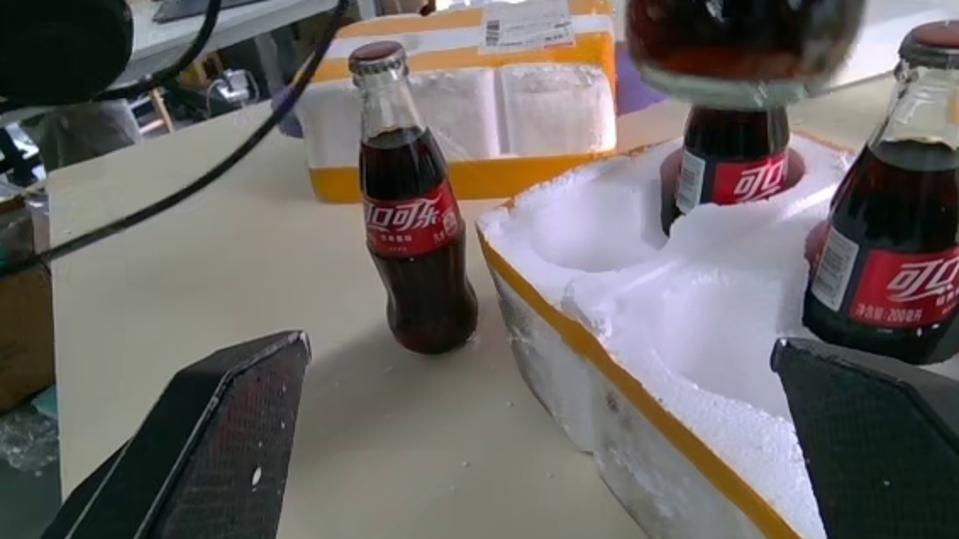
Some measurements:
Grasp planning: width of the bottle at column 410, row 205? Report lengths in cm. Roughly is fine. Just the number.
5
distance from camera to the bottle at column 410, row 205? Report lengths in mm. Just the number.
334
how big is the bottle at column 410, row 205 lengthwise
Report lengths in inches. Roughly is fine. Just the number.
7
